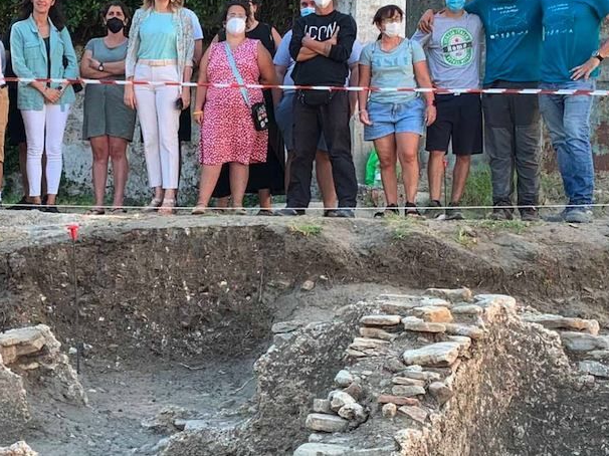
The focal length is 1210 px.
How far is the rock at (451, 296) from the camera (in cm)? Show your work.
Edges: (424, 293), (473, 293)
Actual span ~ 29.7 cm
Span in pixels = 473 - 424 = 49 px
Distance from the camera = focal length * actual span / span in pixels = 1210 * 29.7 / 49 = 733.4 cm
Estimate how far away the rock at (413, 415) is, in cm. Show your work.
Edges: (398, 407), (427, 419)
Actual span ~ 15.8 cm
Span in pixels = sqrt((427 - 398)**2 + (419 - 407)**2) = 31 px
Distance from the camera = focal length * actual span / span in pixels = 1210 * 15.8 / 31 = 616.7 cm
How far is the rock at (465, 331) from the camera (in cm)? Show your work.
Edges: (446, 327), (484, 334)
Actual span ~ 21.6 cm
Span in pixels = sqrt((484 - 446)**2 + (334 - 327)**2) = 39 px
Distance from the camera = focal length * actual span / span in pixels = 1210 * 21.6 / 39 = 670.2 cm
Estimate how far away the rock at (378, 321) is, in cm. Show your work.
Edges: (359, 320), (401, 320)
Actual span ~ 23.5 cm
Span in pixels = 401 - 359 = 42 px
Distance from the camera = focal length * actual span / span in pixels = 1210 * 23.5 / 42 = 677.0 cm
